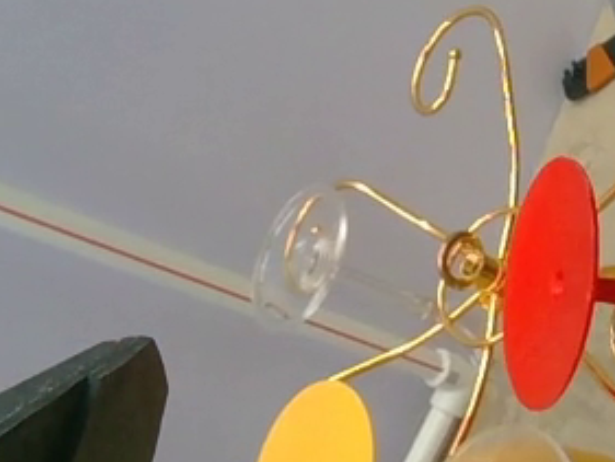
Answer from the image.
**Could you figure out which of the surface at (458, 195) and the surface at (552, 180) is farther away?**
The surface at (458, 195).

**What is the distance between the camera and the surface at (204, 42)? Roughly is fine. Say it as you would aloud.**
Seventy-two centimetres.

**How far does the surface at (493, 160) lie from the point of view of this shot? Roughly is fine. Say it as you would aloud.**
Eighty-four centimetres.

